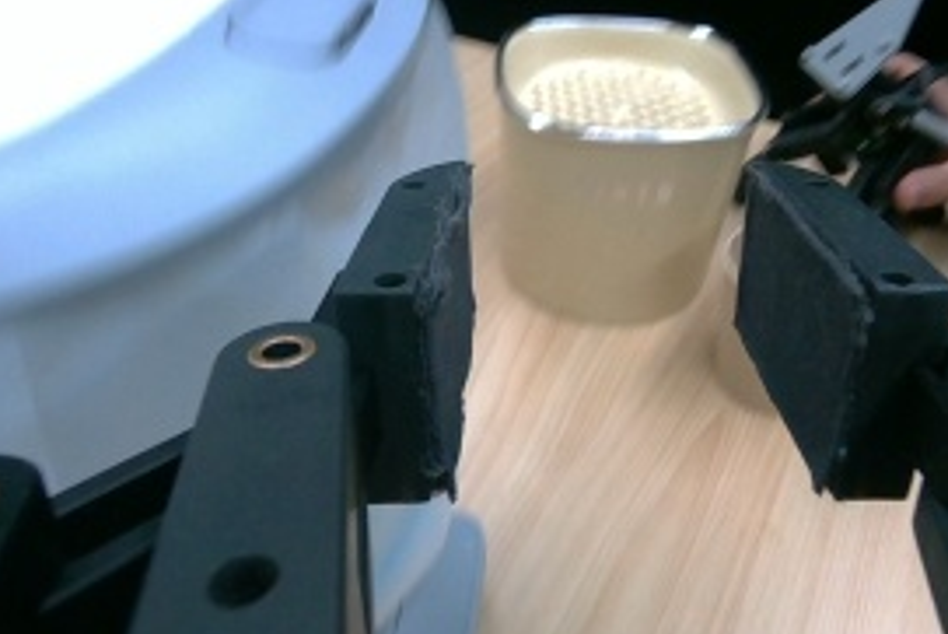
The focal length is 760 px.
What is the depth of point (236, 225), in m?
0.114
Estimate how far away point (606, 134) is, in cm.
36.5
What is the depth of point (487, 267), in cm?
47.9
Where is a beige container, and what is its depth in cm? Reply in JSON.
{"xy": [631, 96], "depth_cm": 45.0}
